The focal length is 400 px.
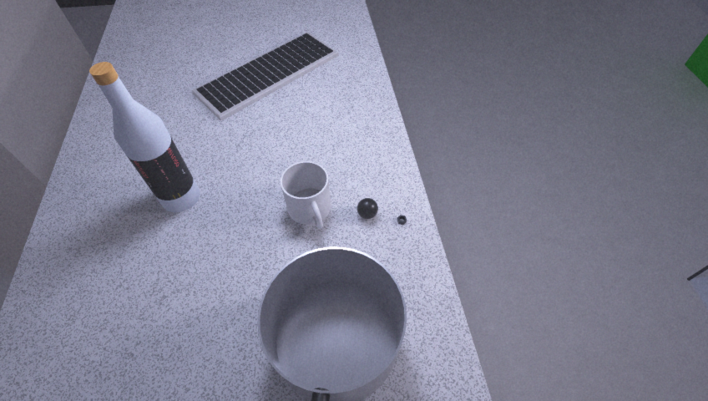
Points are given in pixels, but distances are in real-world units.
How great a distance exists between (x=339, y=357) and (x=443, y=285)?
211 mm

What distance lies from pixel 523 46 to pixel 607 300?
1709mm

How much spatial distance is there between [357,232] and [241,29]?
74.6cm

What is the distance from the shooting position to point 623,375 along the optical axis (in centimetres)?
144.2

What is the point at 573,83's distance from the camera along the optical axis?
2.37m

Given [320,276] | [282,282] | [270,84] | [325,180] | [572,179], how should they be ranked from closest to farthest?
[282,282], [320,276], [325,180], [270,84], [572,179]

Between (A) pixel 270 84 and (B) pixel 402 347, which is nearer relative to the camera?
(B) pixel 402 347

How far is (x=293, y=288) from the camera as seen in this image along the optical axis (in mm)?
641

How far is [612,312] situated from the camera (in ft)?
5.17

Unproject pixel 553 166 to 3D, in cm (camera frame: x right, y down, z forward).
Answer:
(99.3, -16.9, 200.8)

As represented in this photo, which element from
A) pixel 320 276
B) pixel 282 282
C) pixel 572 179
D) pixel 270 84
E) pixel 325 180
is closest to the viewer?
pixel 282 282

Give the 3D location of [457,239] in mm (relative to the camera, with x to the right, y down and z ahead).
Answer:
(455, 171, 1777)

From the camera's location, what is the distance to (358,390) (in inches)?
19.88

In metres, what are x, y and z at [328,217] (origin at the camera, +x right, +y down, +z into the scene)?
(-0.049, 0.033, 0.767)

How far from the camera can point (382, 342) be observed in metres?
0.63

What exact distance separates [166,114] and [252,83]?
212 mm

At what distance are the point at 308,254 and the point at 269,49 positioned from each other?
707 mm

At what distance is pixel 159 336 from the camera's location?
64.2 cm

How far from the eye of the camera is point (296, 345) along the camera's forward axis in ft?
2.05

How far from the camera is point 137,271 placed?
2.322 ft

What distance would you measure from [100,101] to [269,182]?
50.8 centimetres

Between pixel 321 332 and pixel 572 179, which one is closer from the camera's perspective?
pixel 321 332

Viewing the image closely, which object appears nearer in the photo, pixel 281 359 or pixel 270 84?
pixel 281 359
